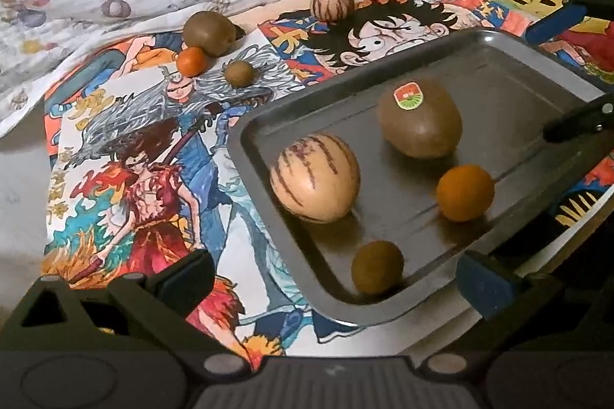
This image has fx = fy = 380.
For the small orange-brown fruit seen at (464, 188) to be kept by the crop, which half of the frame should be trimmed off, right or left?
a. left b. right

a.

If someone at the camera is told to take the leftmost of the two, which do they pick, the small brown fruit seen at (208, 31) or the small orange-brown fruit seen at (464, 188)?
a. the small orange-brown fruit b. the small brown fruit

b.

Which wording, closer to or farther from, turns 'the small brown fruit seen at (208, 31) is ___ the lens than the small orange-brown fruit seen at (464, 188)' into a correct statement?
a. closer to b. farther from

b.

